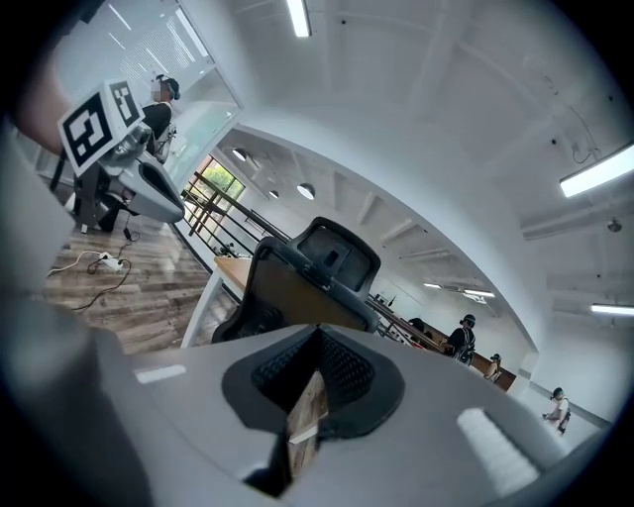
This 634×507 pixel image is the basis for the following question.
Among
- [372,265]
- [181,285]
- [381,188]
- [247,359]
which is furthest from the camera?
[381,188]

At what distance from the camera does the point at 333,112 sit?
5.701 ft

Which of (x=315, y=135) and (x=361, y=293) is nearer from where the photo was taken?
(x=361, y=293)

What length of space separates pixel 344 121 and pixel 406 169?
1.121 metres

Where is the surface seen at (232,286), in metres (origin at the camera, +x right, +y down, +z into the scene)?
(-0.396, 0.164, 0.628)

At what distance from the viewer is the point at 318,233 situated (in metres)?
0.514

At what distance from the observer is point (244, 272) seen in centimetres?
71.7

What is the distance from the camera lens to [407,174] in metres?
1.619

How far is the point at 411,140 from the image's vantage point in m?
1.506

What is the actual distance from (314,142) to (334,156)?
0.392m

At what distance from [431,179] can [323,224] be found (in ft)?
6.467

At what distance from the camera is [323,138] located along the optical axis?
5.917 feet

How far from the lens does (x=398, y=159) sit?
63.90 inches

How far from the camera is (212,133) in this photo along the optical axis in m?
1.809

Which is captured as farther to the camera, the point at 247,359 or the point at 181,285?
the point at 181,285

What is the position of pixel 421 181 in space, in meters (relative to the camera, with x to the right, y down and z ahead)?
(1.326, -0.891, 1.585)

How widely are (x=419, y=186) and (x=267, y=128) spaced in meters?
2.413

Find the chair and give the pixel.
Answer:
(308,278)
